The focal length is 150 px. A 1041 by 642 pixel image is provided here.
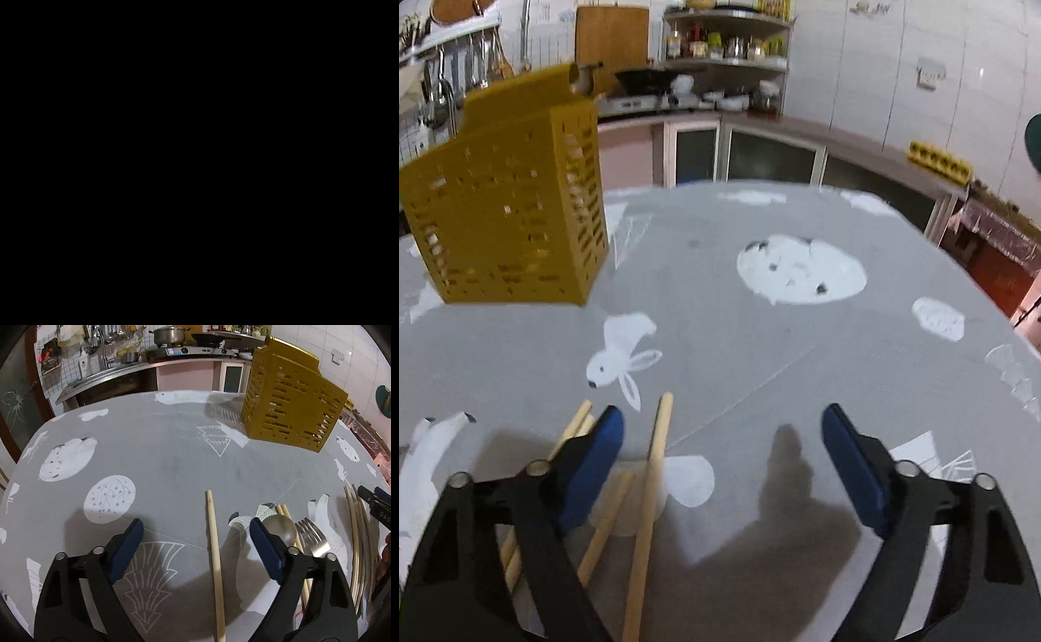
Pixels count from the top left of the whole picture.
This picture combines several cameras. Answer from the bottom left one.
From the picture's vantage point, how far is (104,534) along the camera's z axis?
0.11 metres

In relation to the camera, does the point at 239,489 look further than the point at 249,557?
Yes

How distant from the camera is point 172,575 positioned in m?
0.10

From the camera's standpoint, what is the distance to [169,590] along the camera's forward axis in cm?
9.0

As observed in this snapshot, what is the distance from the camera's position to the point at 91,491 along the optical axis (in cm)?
13.7

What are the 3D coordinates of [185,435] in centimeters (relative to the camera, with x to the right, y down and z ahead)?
(-1.3, -6.1, 19.6)

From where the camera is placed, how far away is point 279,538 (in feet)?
0.26

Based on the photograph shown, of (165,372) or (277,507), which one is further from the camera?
(165,372)

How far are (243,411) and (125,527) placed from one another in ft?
0.80

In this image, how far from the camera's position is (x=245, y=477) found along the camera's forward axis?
0.16 metres

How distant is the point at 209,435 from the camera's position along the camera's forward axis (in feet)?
0.65

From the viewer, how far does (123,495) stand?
5.44 inches

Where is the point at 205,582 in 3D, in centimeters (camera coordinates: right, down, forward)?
(0.7, 7.7, 9.5)

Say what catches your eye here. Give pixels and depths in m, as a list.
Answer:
- kitchen counter (146,366): 0.650 m
- yellow slotted utensil holder (290,403): 0.151 m
- metal spoon (281,528): 0.120 m
- single wooden chopstick (215,558): 0.105 m

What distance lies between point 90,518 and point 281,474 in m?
0.22

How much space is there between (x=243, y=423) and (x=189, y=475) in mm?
143

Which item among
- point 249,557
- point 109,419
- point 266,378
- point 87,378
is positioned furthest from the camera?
point 87,378
